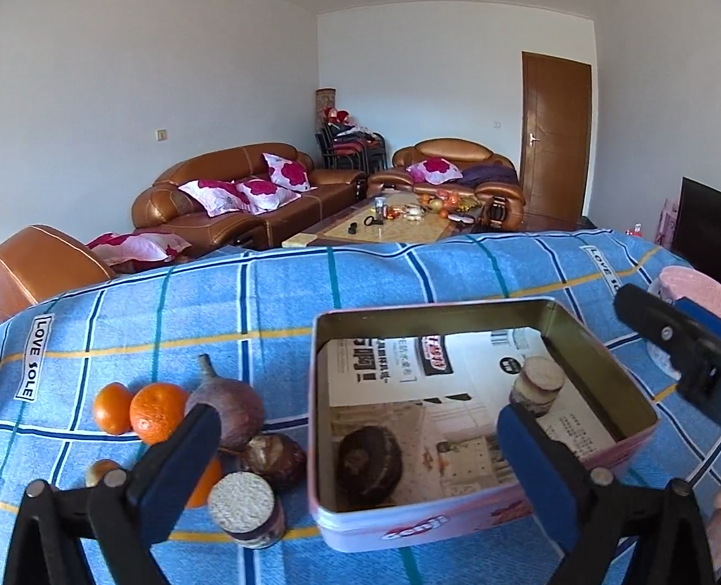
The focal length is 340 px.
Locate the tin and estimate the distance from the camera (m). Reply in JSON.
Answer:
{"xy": [482, 521], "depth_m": 0.124}

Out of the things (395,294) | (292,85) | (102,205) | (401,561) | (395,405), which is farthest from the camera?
(292,85)

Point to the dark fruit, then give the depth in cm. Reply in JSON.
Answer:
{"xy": [370, 459], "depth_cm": 14.6}

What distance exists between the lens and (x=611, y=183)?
2658mm

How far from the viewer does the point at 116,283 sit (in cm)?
26.5

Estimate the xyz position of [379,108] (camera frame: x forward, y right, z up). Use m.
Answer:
(3.715, 0.244, 2.306)

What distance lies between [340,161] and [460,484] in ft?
12.51

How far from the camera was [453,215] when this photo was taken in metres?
1.75

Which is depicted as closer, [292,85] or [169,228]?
[169,228]

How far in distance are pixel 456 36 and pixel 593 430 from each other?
4.39m

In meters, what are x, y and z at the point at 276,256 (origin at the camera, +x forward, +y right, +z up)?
(0.293, -0.076, 0.033)

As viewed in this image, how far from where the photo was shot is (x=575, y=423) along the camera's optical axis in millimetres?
182

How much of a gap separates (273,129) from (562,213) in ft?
11.62

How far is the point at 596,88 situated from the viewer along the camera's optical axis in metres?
2.67

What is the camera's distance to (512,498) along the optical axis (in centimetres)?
11.6

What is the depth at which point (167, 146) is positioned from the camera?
2.10m

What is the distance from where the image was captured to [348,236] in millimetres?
1495

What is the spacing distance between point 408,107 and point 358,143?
87.0cm

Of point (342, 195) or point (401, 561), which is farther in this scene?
point (342, 195)
